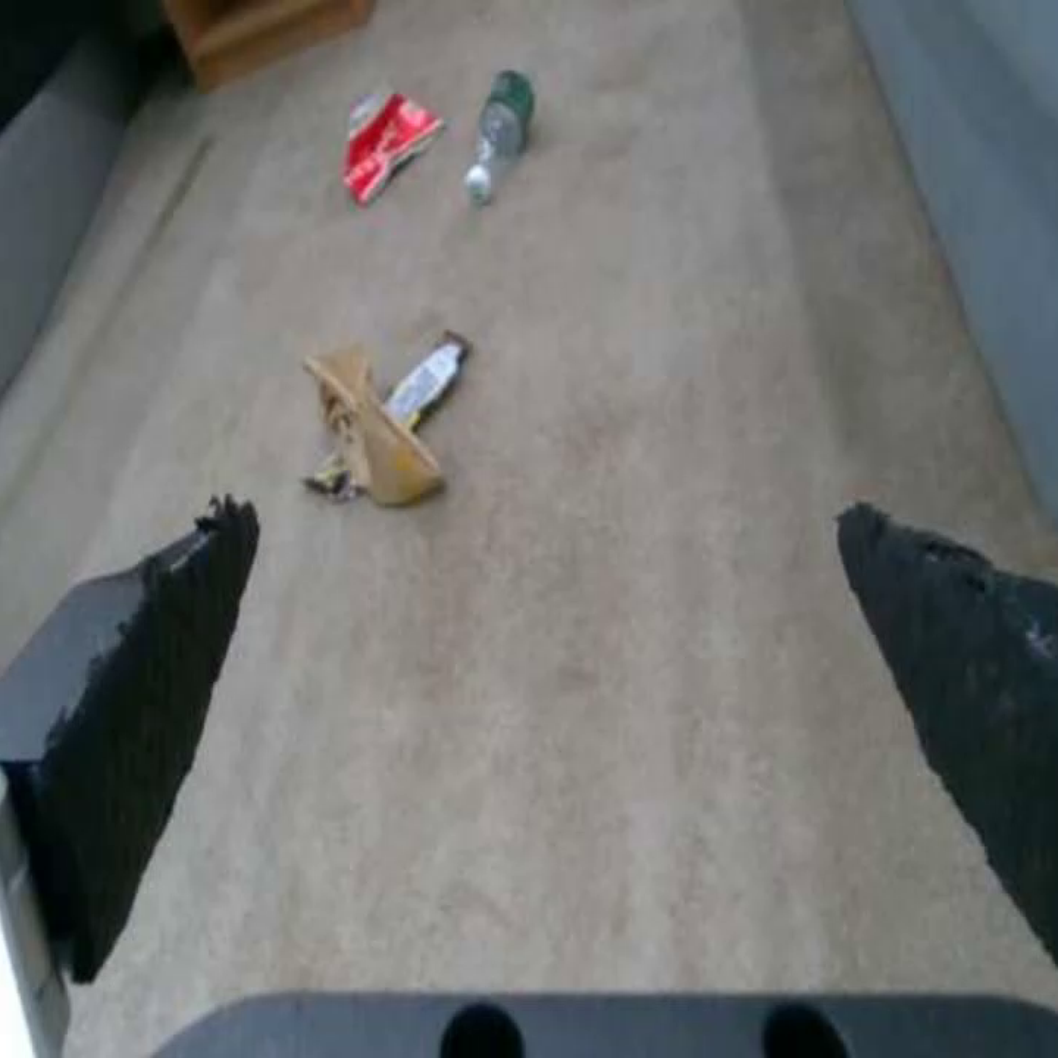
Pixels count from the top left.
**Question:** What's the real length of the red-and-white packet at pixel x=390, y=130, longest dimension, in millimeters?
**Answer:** Roughly 142 mm.

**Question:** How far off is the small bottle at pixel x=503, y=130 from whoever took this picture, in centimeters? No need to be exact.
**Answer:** Roughly 92 cm.

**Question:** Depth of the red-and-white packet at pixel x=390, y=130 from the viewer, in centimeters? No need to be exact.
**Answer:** Roughly 107 cm.

